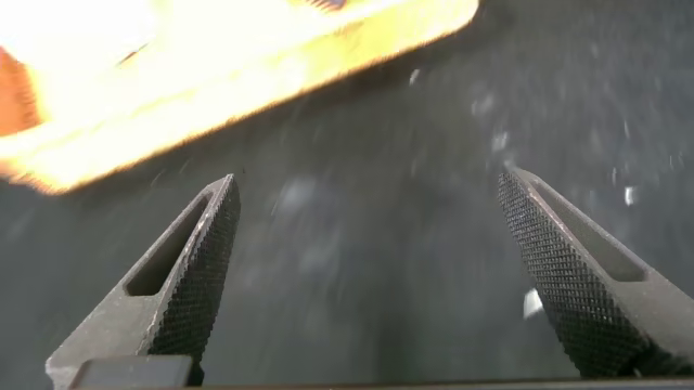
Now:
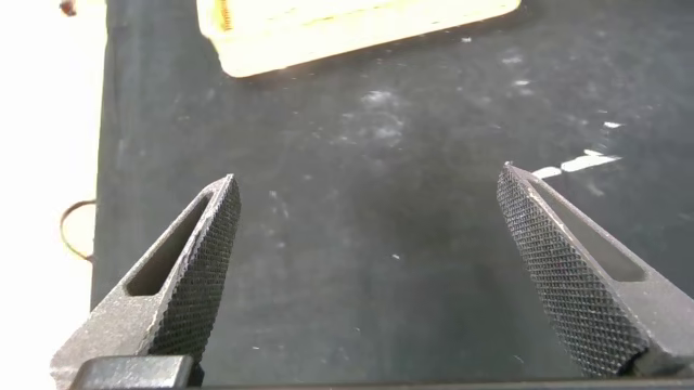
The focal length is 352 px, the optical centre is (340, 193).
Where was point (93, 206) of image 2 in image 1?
out of view
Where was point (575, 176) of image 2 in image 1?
hidden
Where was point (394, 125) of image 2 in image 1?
[327, 239]
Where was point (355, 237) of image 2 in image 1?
out of view
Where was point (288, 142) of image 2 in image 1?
hidden
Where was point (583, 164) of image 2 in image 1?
hidden
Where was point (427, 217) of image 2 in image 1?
out of view
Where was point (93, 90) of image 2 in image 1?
out of view
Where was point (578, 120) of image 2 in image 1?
[583, 192]
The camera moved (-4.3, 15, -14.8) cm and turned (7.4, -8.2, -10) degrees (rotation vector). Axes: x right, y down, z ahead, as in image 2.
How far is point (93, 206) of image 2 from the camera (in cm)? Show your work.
Same point in image 1: out of view, so can't triangulate
Depth by eye ≈ 40.9 cm
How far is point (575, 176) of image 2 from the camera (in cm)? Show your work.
Same point in image 1: hidden, so can't triangulate
Depth by eye ≈ 36.3 cm
